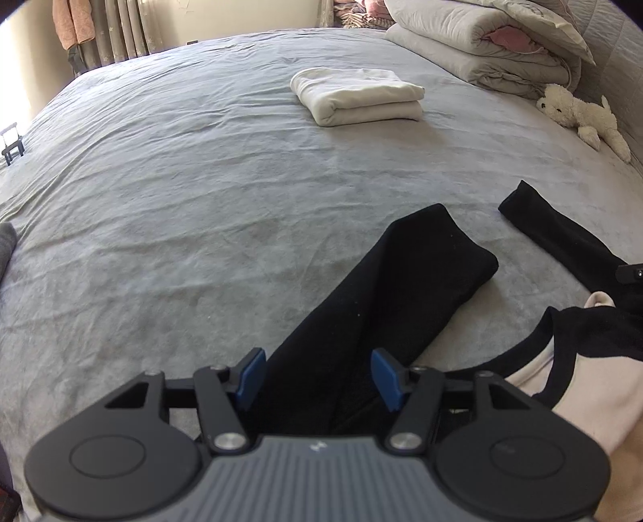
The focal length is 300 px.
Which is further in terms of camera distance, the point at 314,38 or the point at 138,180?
the point at 314,38

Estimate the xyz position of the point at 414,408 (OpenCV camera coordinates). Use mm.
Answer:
(26, 34, 73)

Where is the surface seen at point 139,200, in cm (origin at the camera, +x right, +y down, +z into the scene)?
(-20.1, -9.3, 28.9)

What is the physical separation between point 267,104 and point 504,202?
391 millimetres

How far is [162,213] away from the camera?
0.276 metres

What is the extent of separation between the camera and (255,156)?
1.090 ft

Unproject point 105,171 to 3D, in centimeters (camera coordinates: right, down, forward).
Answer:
(-30.6, -16.2, 33.4)

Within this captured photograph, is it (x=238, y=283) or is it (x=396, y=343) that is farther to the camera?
(x=238, y=283)

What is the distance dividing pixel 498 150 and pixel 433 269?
31.7 cm

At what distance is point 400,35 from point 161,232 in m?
1.105

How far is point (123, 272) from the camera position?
0.232m

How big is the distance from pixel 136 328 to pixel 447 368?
0.232 m

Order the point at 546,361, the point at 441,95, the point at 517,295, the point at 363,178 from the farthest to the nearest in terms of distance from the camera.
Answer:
the point at 441,95, the point at 363,178, the point at 517,295, the point at 546,361

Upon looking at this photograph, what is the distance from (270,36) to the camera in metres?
0.908

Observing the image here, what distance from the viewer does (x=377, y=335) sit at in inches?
7.50

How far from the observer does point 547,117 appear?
0.511m

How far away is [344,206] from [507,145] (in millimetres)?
351

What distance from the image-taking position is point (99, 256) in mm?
243

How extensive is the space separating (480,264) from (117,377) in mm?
299

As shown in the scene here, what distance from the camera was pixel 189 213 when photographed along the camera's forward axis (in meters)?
0.275

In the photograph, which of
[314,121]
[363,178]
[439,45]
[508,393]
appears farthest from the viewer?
[439,45]

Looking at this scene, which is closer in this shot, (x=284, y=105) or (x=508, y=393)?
(x=508, y=393)

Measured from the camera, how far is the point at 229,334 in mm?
203
